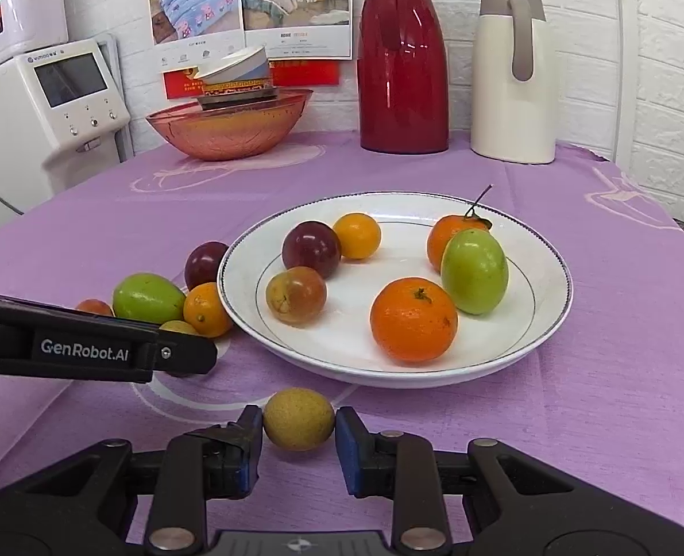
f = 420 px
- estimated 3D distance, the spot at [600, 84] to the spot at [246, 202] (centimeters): 57.9
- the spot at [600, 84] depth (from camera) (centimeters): 54.5
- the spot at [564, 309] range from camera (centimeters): 18.7
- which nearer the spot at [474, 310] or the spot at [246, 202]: spot at [474, 310]
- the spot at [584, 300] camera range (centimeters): 24.8
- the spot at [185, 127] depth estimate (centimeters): 52.5
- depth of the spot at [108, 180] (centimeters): 59.7
